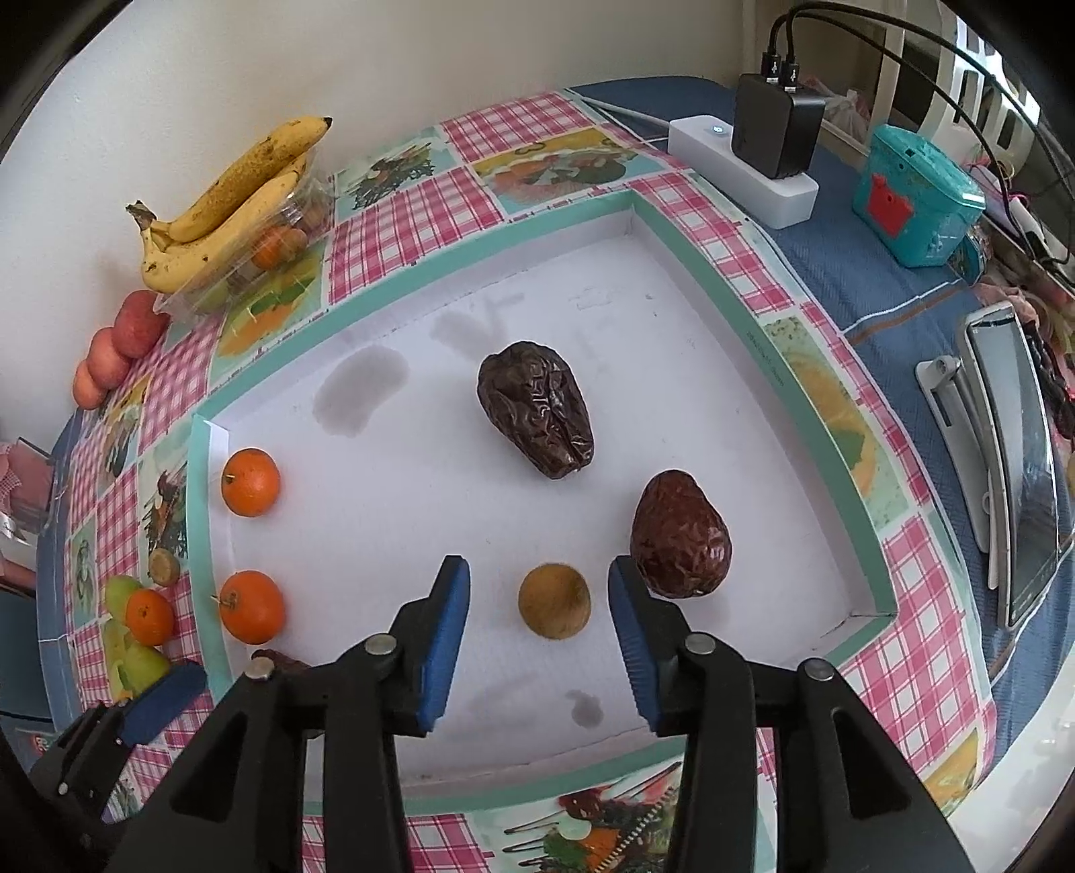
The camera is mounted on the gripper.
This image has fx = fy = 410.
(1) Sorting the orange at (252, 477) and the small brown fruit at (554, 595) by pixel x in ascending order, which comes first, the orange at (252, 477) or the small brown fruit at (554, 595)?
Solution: the orange
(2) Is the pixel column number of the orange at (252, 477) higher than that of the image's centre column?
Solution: no
